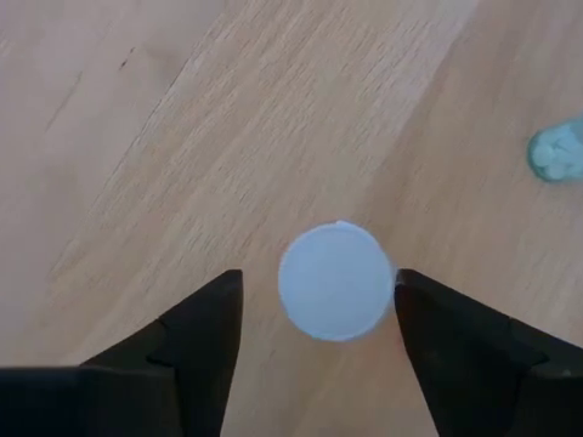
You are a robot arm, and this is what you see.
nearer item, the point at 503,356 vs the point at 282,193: The point at 503,356
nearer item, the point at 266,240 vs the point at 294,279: The point at 294,279
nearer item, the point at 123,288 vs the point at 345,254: The point at 345,254
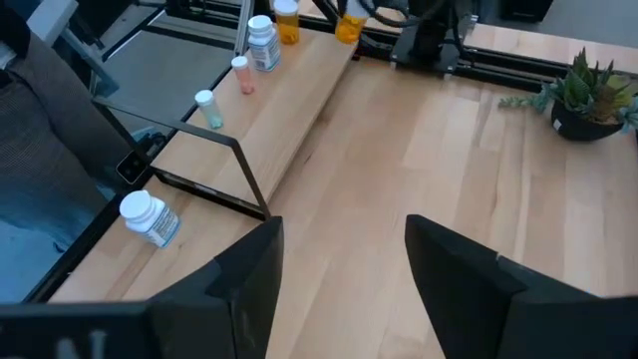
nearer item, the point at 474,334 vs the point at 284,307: The point at 474,334
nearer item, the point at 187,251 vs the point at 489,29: The point at 187,251
